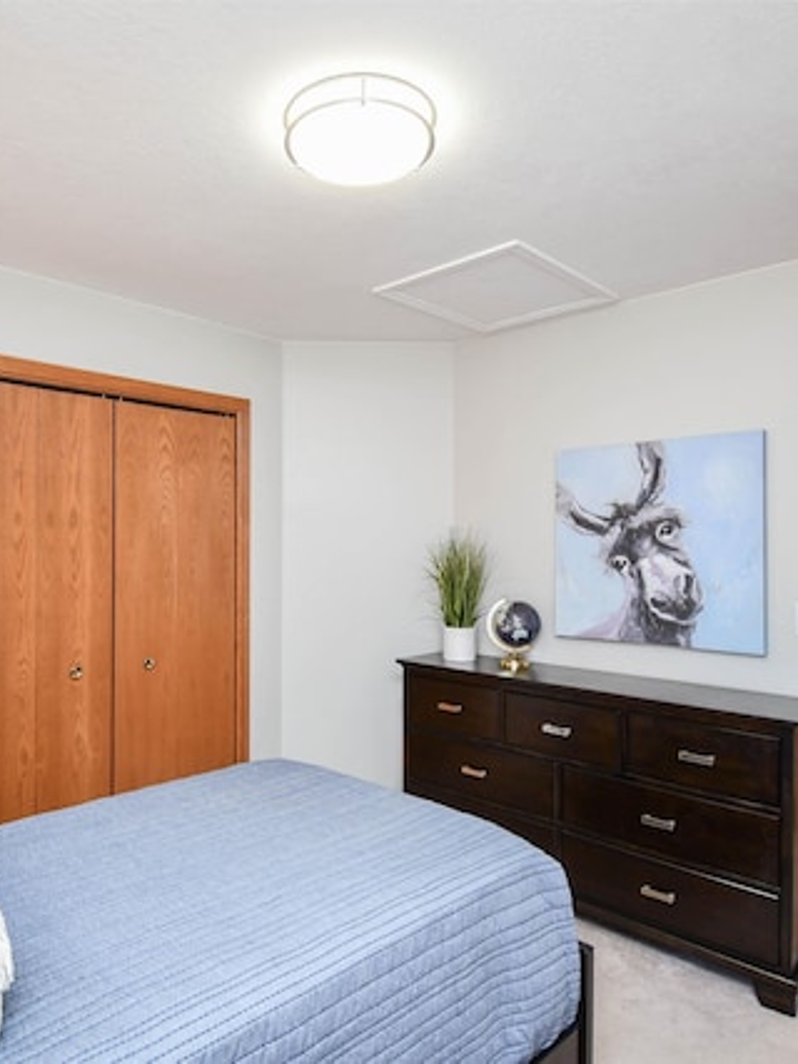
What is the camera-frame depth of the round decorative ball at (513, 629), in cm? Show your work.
Opposite edges: (484, 626), (542, 626)
True size across the line of sight ≈ 25.7 cm
Apparent size = 542 − 484 = 58 px
Focal length ≈ 760 px
Distance from the camera = focal length × true size ÷ apparent size = 760 × 25.7 ÷ 58 = 336.8 cm
